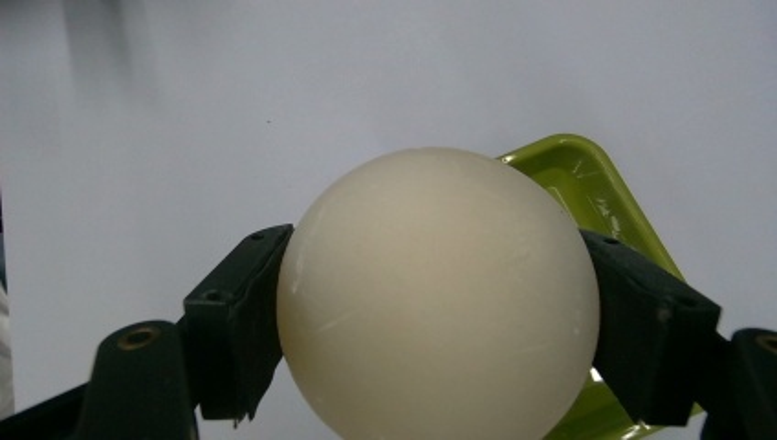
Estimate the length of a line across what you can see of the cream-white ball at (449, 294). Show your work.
Real size ≈ 6.2 cm
Edges: (279, 294), (596, 294)
Size in the image = 596 − 279 = 317 px
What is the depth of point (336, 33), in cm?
25.9
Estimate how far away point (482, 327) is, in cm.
6.7
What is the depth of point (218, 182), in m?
0.23
